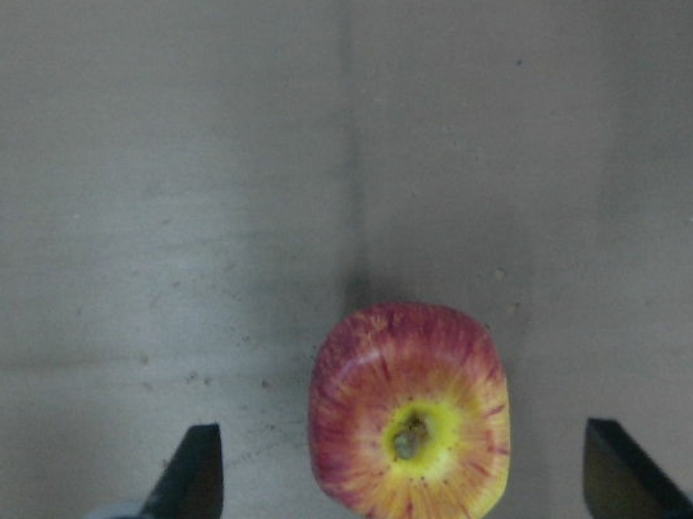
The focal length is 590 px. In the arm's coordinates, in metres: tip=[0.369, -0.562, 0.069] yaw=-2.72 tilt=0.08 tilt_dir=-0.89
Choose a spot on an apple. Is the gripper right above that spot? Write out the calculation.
Apple: pixel (408, 414)
Where the gripper would land: (397, 422)
Error right in the picture ≈ 0.003 m
Error up in the picture ≈ 0.002 m
Picture right, in the arm's axes = (cos(yaw), sin(yaw)) = (cos(-2.72), sin(-2.72)) = (-0.912, -0.409)
Picture up, in the arm's axes = (-sin(yaw), cos(yaw)) = (0.409, -0.912)
Move = error right * picture right + error up * picture up = 0.003 * (-0.912, -0.409) + 0.002 * (0.409, -0.912) = (-0.002, -0.003) m
New position = tip + move = (0.369, -0.562) + (-0.002, -0.003) = (0.367, -0.565) m
Distance to move = sqrt((-0.002)^2 + (-0.003)^2) = 0.004 m
Lined up (within 0.02 m)? 0.004 < 0.02, so yes
